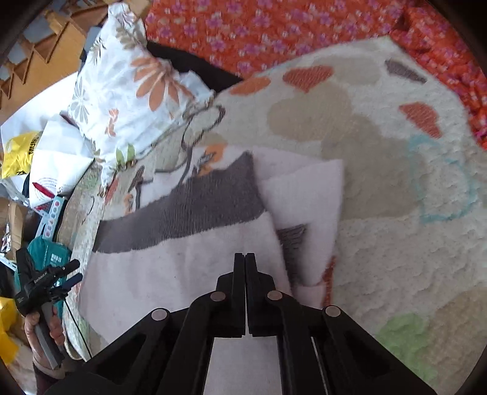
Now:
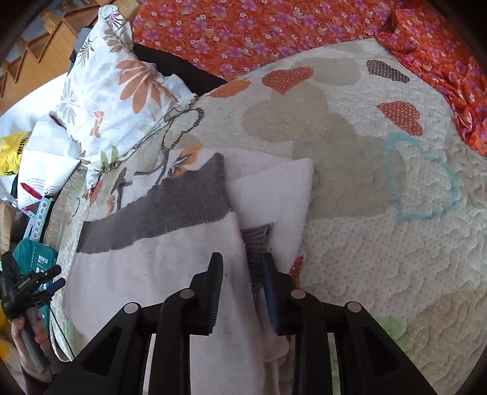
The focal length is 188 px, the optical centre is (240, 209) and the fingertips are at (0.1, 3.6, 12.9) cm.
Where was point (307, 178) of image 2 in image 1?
[339, 179]
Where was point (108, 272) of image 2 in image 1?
[129, 273]
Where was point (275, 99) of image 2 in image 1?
[298, 98]
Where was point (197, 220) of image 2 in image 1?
[230, 220]
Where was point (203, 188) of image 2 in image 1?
[234, 187]
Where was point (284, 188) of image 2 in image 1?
[317, 189]
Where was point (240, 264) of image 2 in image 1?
[277, 265]
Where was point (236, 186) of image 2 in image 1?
[269, 186]
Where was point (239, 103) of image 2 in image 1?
[261, 101]
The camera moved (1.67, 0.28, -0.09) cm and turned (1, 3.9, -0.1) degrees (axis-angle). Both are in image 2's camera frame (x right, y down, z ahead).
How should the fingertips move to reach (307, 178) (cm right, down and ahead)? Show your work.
Same point in image 1: (339, 179)
Lens distortion: too large to triangulate
Depth by eye ≈ 13.9 cm
Right of the camera ≈ 5.2 cm
Down from the camera ≈ -2.4 cm
From the fingertips = (right, down, depth) - fingertips = (5.2, -2.4, 13.9) - (0.1, 3.6, 12.9) = (5.1, -6.0, 1.0) cm
Would closing now pinch that exact spot? no
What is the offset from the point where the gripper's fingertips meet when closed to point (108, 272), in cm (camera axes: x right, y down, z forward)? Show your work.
Same point in image 1: (129, 273)
Lens distortion: too large to triangulate
Depth by eye ≈ 18.6 cm
Right of the camera ≈ -17.0 cm
Down from the camera ≈ 8.1 cm
From the fingertips = (right, down, depth) - fingertips = (-17.0, 8.1, 18.6) - (0.1, 3.6, 12.9) = (-17.1, 4.5, 5.7) cm
Would closing now pinch that exact spot? no
